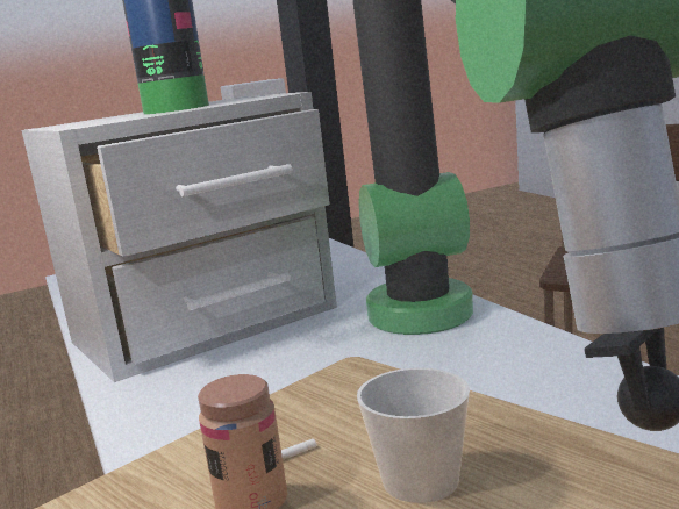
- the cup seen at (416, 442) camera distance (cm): 54
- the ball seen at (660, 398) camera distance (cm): 43
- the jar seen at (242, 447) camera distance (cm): 54
